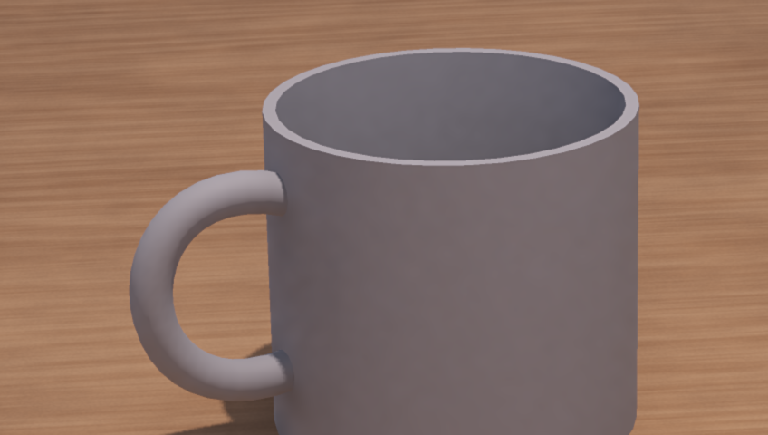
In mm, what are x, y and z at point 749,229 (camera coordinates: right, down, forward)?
(102, 3, 818)

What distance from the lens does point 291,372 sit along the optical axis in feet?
2.227

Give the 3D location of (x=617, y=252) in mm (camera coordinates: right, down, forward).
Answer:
(53, 8, 668)

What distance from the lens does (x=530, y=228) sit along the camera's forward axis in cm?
64.7

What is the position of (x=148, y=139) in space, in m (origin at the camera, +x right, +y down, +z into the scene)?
(-0.073, -0.024, 0.904)

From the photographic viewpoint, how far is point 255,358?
2.229 ft

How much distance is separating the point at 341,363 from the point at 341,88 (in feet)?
0.261

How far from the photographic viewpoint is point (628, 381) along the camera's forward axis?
686mm

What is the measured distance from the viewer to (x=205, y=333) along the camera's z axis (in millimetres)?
756

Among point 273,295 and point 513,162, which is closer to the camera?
point 513,162

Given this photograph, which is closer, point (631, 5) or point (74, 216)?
point (74, 216)

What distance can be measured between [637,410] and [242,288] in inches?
5.13

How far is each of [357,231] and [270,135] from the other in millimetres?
35

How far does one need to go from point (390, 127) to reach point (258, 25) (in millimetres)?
302

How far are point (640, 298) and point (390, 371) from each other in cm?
13.2

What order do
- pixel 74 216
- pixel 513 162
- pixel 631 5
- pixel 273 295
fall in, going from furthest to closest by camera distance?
1. pixel 631 5
2. pixel 74 216
3. pixel 273 295
4. pixel 513 162

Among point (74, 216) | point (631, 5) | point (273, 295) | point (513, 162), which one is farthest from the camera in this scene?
point (631, 5)

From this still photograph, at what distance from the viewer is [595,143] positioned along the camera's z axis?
0.651 metres

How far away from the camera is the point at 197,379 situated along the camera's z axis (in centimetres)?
66.9

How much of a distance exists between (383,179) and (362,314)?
33 millimetres

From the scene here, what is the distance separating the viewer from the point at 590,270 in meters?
0.660

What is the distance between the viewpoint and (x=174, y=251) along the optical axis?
2.154 feet
